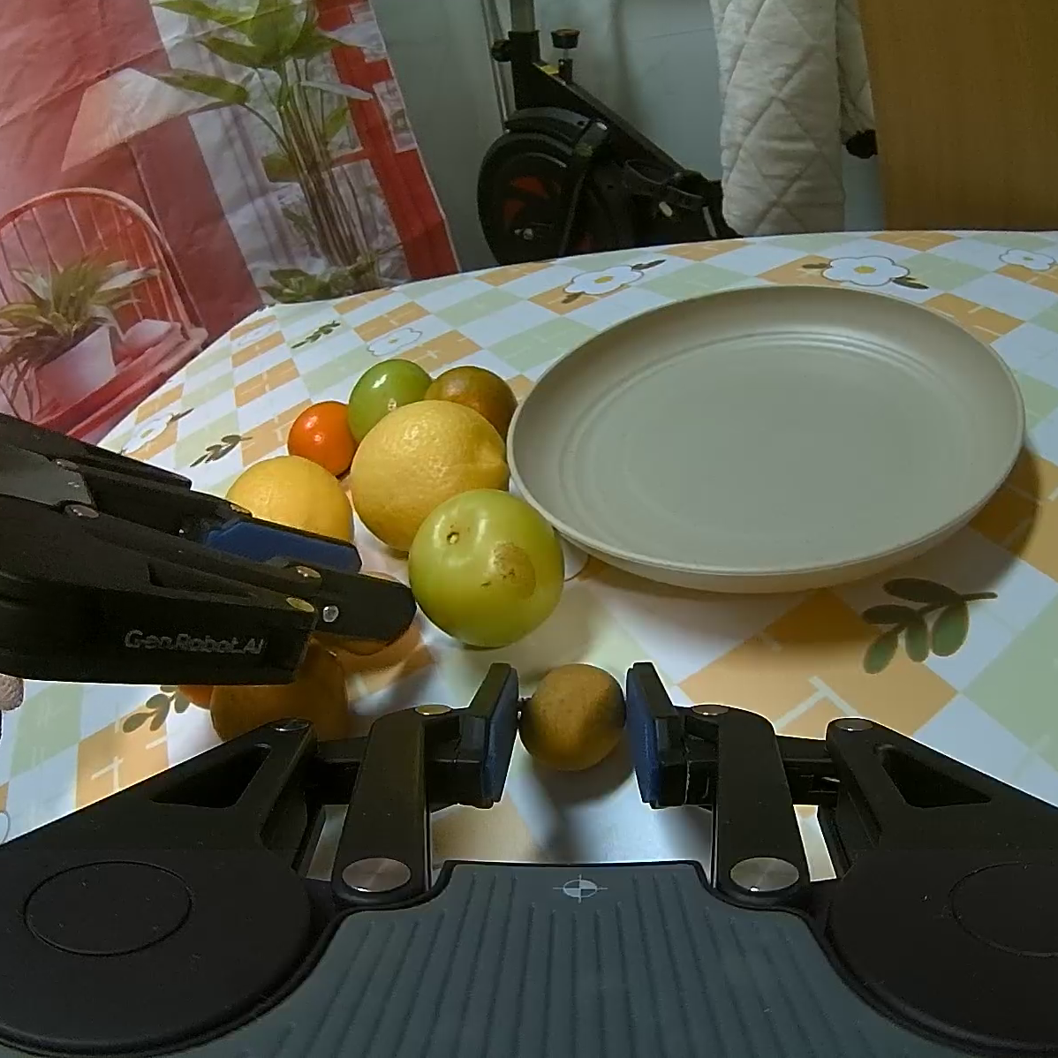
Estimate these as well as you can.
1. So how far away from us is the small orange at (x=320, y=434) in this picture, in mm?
297 mm
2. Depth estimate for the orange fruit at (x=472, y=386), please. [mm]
269 mm
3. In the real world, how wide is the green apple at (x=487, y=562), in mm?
46 mm
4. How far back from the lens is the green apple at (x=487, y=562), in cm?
17.8 cm
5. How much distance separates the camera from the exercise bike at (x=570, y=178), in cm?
114.2 cm
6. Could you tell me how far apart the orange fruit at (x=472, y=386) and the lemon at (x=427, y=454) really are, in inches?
2.4 in
